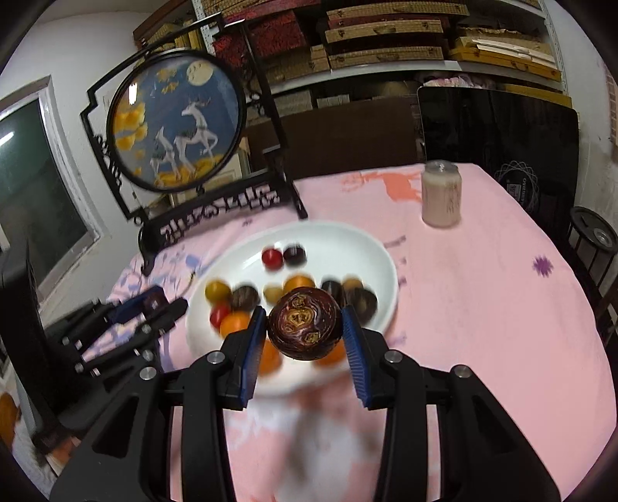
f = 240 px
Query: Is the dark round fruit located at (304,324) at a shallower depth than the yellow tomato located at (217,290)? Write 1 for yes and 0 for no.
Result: 1
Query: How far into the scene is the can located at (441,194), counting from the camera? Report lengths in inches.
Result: Around 11.3 inches.
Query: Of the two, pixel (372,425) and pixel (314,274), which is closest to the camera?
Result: Pixel (372,425) is the nearer one.
